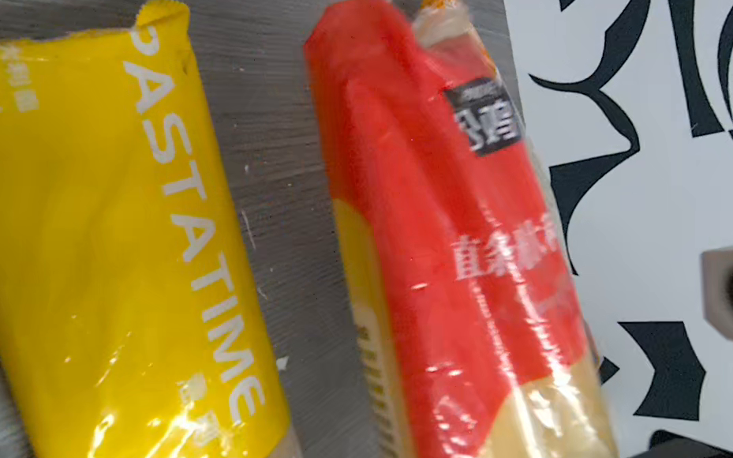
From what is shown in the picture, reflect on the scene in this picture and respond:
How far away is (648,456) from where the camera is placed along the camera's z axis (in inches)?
7.03

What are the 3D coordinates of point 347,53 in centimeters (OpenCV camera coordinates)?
(-0.5, -4.2, 13.6)

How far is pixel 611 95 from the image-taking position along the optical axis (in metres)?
0.562

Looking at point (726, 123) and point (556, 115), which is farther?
point (556, 115)

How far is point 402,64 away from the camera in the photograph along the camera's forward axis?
0.442 ft

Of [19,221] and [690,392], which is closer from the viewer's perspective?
[19,221]

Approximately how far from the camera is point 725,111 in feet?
1.680

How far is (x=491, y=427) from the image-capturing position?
13.5 centimetres

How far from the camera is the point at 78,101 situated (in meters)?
0.147

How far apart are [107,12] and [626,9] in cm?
51.8

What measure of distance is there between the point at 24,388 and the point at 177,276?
50 millimetres

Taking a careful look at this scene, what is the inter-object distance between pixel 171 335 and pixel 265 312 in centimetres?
6.6

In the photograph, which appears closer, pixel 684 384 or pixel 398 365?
pixel 398 365

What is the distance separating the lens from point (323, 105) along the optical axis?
14.3cm

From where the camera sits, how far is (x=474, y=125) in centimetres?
13.7

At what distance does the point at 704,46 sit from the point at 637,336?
274 millimetres

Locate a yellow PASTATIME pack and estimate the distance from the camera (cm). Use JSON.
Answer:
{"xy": [94, 240], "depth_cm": 14.8}

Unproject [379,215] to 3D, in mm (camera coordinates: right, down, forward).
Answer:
(3, -3, 132)
